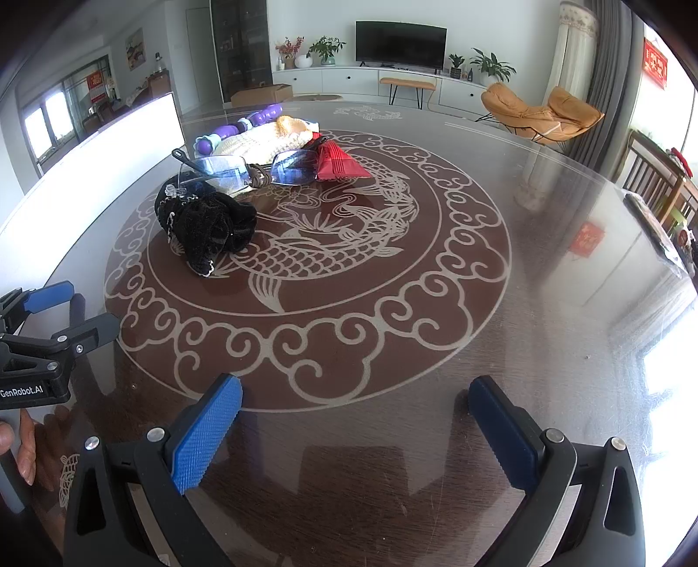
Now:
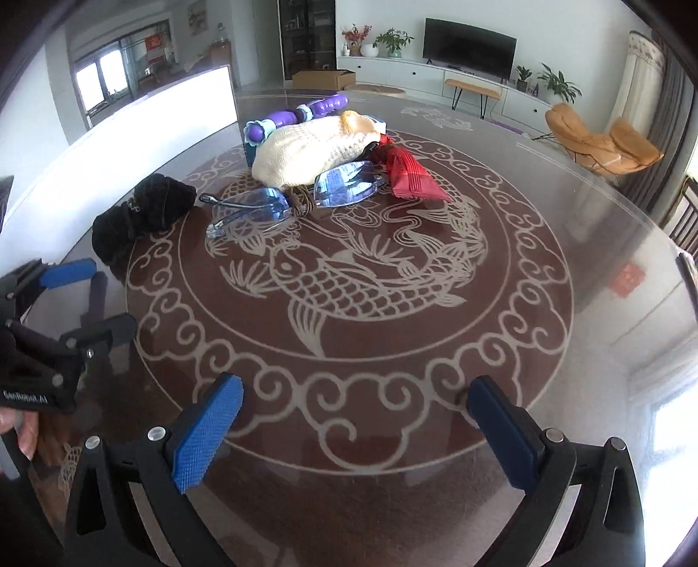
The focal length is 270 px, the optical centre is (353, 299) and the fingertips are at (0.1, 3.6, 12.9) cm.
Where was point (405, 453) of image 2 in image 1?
[369, 381]
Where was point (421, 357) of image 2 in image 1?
[369, 298]
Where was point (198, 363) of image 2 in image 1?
[176, 341]
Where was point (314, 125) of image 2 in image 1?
[253, 132]
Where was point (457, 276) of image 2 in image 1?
[393, 233]
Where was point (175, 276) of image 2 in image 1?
[147, 278]
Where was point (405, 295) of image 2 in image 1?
[347, 253]
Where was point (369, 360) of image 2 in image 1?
[323, 307]
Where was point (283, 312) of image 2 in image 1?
[245, 284]
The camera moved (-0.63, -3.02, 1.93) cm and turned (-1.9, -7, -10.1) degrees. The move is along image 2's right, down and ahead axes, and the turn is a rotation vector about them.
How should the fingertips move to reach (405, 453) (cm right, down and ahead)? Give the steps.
Match in image 1: (369, 381)
Lens distortion: too large to triangulate
Depth by eye ≈ 9.9 cm
Right of the camera ≈ 2.2 cm
Down from the camera ≈ 6.5 cm
Offset = (right, down, depth) - fingertips = (2.2, 6.5, 9.9) - (0.1, 3.6, 12.9) = (2.1, 2.9, -3.0) cm
Is that point where the fingertips would close? no
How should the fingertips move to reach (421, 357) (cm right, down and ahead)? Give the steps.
Match in image 1: (369, 298)
Lens distortion: small
Corrected for the turn = (369, 298) rotated by (1.9, 7, 10.1) degrees = (403, 295)
Shift in y = 295 - 357 = -62 px
Pixels from centre = 295 - 299 = -4 px
Depth = (focal length · move down - pixels from centre · move ahead) / shift = (270 · (-3.02) - (-4) · 1.93) / (-62) = (-815.4 - (-7.72)) / (-62) = -807.68 / (-62) = 13.0 cm
Right of the camera ≈ 3.4 cm
Down from the camera ≈ 2.9 cm
Offset = (right, down, depth) - fingertips = (3.4, 2.9, 13.0) - (0.1, 3.6, 12.9) = (3.3, -0.7, 0.1) cm
Is that point where the fingertips would close? maybe
